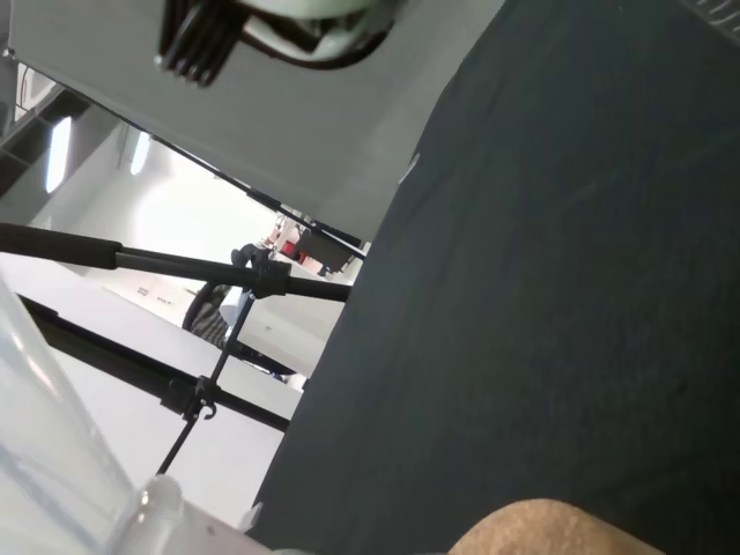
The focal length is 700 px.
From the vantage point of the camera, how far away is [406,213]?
61.8cm

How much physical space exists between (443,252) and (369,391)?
9.2 centimetres

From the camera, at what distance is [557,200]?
28.8 cm

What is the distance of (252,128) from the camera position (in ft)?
5.006

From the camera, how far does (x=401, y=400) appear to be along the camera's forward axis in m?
0.338

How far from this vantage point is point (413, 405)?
0.317 meters

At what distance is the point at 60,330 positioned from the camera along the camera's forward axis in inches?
29.71

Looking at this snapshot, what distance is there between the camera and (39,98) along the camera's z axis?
5024 mm

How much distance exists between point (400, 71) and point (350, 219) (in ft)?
1.465

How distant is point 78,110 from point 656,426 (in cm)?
558.4

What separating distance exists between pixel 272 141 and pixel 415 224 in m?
1.049

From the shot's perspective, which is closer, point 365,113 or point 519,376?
point 519,376

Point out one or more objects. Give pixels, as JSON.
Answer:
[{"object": "cylinder", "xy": [64, 461]}]

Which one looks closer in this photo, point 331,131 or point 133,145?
point 331,131

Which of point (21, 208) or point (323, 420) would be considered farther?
point (21, 208)

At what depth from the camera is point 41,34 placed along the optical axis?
59.94 inches

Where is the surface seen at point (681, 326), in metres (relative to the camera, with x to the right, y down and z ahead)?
(0.072, 0.011, 0.166)

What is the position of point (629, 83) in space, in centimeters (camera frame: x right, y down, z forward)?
(10.3, -7.8, 28.5)
